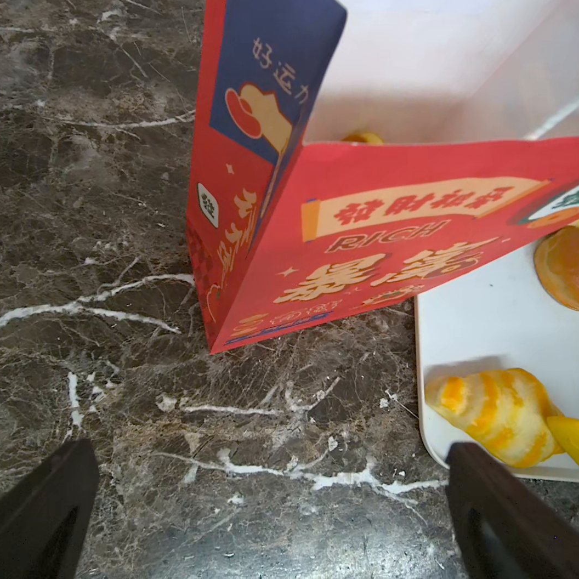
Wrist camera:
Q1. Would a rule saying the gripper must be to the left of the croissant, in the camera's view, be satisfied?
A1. yes

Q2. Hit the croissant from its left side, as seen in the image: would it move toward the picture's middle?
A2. no

